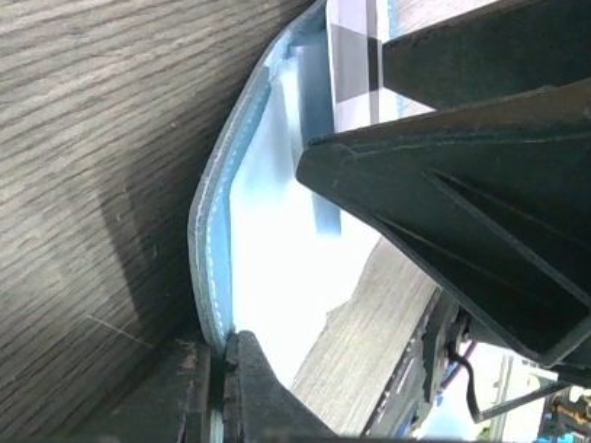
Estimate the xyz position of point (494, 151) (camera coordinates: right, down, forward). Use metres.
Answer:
(0.041, -0.014, 0.140)

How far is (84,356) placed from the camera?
112 millimetres

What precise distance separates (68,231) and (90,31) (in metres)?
0.033

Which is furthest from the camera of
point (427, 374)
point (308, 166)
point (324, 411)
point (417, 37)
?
point (427, 374)

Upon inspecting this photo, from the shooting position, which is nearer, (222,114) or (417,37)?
(222,114)

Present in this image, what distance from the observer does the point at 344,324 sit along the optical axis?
0.265m

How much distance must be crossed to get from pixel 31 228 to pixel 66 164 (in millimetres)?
12

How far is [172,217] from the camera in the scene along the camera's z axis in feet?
0.435

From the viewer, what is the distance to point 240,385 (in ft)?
0.330

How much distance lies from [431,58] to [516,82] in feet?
0.084

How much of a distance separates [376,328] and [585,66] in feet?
0.544

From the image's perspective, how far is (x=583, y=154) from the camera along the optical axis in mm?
131

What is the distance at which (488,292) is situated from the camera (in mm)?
161

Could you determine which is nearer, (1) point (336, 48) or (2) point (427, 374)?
(1) point (336, 48)

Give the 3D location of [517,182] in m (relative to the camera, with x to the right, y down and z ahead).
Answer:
(0.047, -0.008, 0.142)

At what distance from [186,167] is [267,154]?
0.023 metres

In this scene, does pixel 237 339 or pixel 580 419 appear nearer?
pixel 237 339

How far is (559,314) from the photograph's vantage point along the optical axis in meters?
0.154

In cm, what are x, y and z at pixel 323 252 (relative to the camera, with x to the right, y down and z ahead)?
(0.8, 1.0, 19.7)

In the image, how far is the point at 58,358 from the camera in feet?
0.347

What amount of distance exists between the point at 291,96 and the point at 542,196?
6.3cm

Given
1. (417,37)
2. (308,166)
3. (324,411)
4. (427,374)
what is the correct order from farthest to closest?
1. (427,374)
2. (324,411)
3. (417,37)
4. (308,166)

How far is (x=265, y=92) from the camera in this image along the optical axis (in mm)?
145
